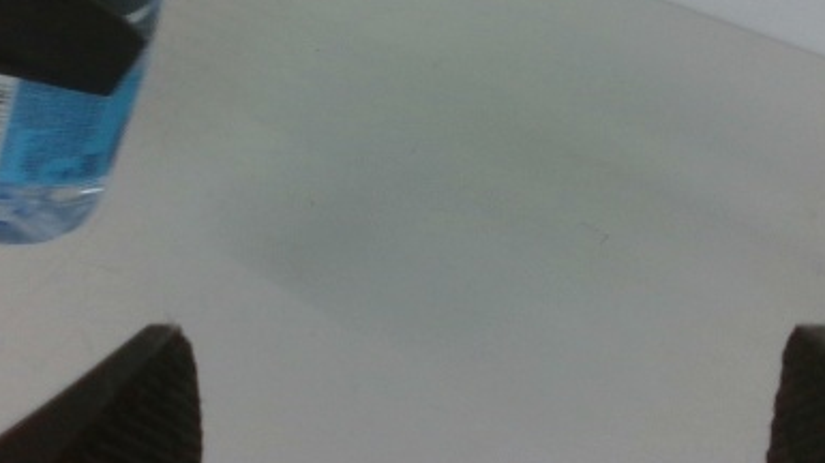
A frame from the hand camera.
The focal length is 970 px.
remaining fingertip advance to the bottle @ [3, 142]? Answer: 137 mm
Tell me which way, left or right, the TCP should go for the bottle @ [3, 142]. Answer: left
